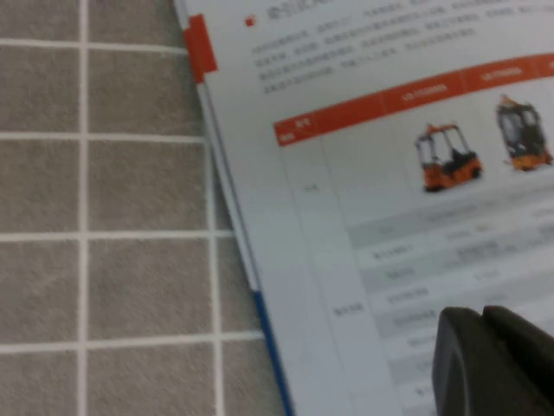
Let me know the depth of the spot at <535, 180>.
[a] 20.3 cm
[b] 43.7 cm
[c] 9.5 cm

a

please estimate depth for the spot at <70, 343>
[a] 29.4 cm
[b] 19.5 cm

b

So how far away from us is the spot at <421, 146> in this picture?
[a] 10.8 cm
[b] 3.0 cm
[c] 5.7 cm
[d] 20.6 cm

d

What's the distance to the spot at <516, 100> from the camera position?
[a] 21.1 cm
[b] 10.0 cm

a

Give the depth of the spot at <242, 369> relative to the camera.
[a] 80.0 cm
[b] 40.2 cm
[c] 20.3 cm

c

What's the camera depth reading for the spot at <34, 82>?
[a] 63.7 cm
[b] 108.3 cm
[c] 37.5 cm
[d] 22.1 cm

d

Taking 34 cm as the threshold, is the spot at <123, 237> beyond it from the camera?
[a] No
[b] Yes

a

